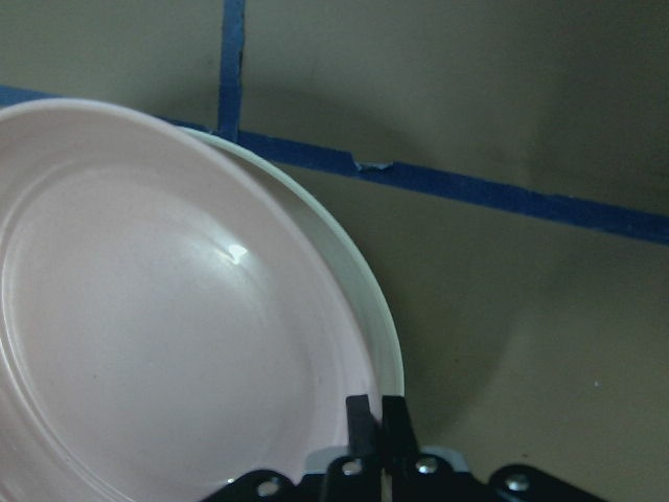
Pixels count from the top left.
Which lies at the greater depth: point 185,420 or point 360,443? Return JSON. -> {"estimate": "point 185,420"}
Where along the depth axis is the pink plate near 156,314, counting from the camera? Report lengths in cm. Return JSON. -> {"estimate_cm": 21.0}
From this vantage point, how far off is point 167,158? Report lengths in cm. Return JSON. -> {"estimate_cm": 17.0}
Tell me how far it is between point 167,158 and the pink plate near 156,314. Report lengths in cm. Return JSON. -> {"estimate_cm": 7.4}
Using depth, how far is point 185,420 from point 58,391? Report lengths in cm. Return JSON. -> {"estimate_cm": 7.1}
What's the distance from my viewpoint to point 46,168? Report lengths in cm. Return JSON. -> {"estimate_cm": 18.3}
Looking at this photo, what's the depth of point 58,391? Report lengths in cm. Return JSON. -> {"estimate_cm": 23.6}
